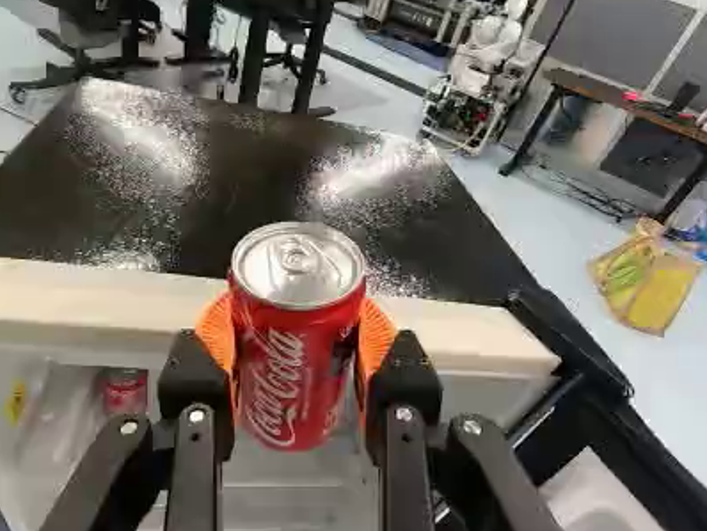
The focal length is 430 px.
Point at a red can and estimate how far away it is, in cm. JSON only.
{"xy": [293, 270], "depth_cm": 13.2}
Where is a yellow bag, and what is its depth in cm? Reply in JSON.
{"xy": [645, 279], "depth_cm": 174.9}
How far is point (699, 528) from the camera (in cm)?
23.9
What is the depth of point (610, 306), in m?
1.867
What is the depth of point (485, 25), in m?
2.525
